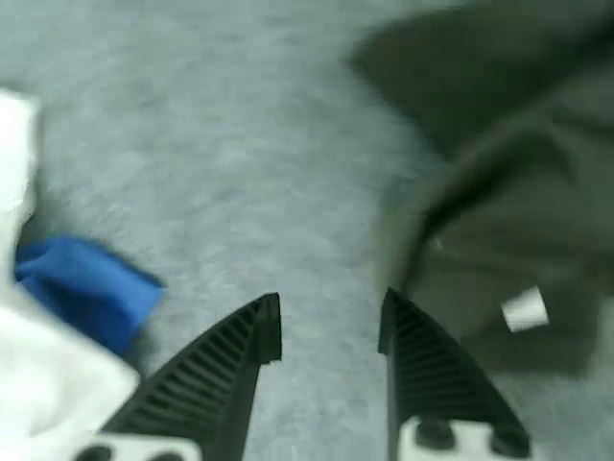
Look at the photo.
Guess how far point (126, 418) is from the lens. In metres, please. Answer: 0.081 meters
How far from the camera would you say point (238, 100) is (metres)? Answer: 0.216 meters
How far is point (52, 392) from where the picture was taken (metres)? Answer: 0.190 meters
how far away is point (563, 217) from the camera in this shot
In metres, please. Answer: 0.209 meters
Please report the distance between the lens and point (508, 319). In metres, please. Answer: 0.222 meters
